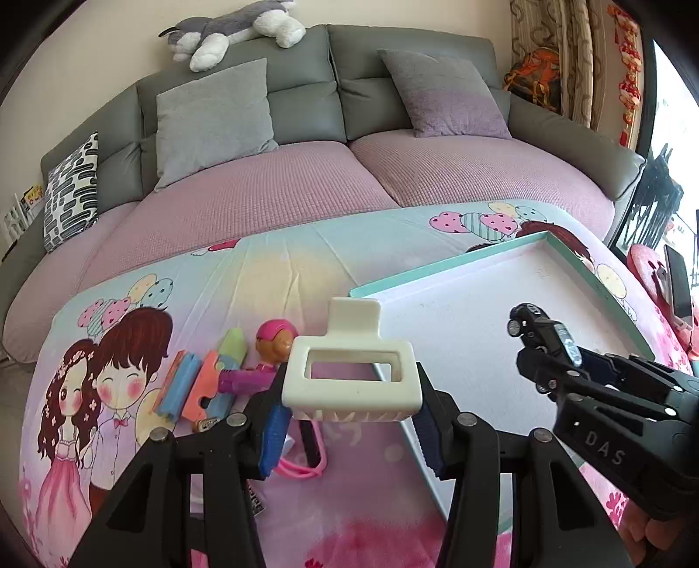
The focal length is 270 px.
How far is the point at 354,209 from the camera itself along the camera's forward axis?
437mm

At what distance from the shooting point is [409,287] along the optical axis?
261mm

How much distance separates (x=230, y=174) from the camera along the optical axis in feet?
1.856

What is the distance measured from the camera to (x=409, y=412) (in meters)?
0.090

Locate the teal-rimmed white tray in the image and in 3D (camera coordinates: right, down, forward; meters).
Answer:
[481, 258], at (0.148, -0.047, 0.271)

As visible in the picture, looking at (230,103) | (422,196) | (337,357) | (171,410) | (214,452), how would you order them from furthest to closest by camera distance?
(230,103), (422,196), (171,410), (337,357), (214,452)

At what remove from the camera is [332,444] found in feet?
0.606

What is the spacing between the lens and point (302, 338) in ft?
0.361

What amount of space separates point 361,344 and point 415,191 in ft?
1.474

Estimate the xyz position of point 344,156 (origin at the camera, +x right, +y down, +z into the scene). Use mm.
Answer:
(-10, -380, 633)

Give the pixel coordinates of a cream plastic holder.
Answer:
[352,379]

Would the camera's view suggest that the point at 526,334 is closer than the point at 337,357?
No

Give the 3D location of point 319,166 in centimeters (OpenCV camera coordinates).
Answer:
(-6.6, -30.7, 55.5)

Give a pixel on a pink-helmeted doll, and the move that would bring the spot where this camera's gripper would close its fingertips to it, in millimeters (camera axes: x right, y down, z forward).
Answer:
(271, 345), offset (-62, 2, 80)

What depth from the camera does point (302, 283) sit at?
11.57 inches

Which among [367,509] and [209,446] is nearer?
[209,446]

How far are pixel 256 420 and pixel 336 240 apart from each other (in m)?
0.291

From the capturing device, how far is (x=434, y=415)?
3.13 inches

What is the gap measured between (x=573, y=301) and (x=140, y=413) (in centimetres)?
50.0

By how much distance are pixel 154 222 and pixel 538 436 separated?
0.683 m

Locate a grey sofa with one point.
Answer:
(306, 88)
